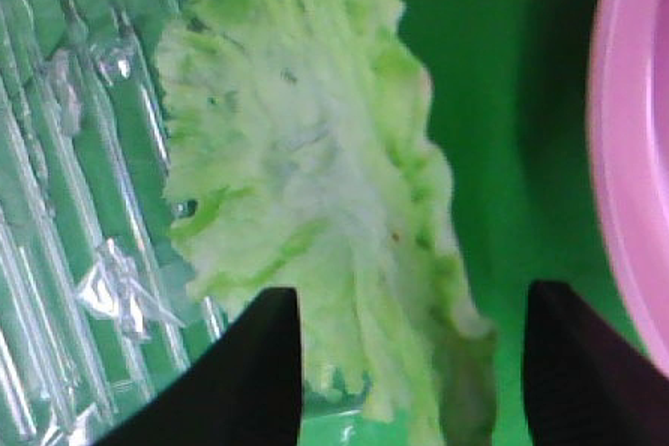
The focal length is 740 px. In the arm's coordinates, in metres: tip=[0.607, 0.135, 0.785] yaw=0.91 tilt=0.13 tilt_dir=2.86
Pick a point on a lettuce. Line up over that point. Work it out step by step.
Lettuce: at (312, 174)
Going straight down, the gripper lands at: (414, 227)
Error right in the image ≈ -0.022 m
Error up in the image ≈ 0.015 m
Image right, in the arm's axes = (cos(yaw), sin(yaw)) = (cos(0.91), sin(0.91)) = (0.614, 0.790)
Image up, in the arm's axes = (-sin(yaw), cos(yaw)) = (-0.790, 0.614)
Move = error right · image right + error up · image up = -0.022 · (0.614, 0.790) + 0.015 · (-0.790, 0.614) = (-0.025, -0.008) m
Target = tip + move = (0.607, 0.135) + (-0.025, -0.008) = (0.582, 0.127) m
Distance to move = √((-0.025)² + (-0.008)²) = 0.026 m
Lined up before the move (within 0.02 m)? 0.026 ≥ 0.02, so no
